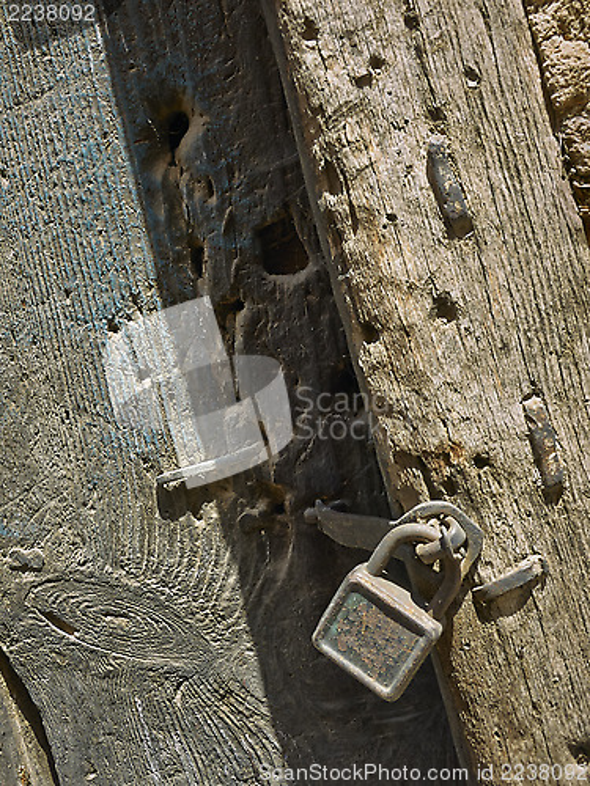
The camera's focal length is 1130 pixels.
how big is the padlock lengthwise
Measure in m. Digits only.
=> 0.076
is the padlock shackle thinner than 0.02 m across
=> no
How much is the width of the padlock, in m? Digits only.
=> 0.050
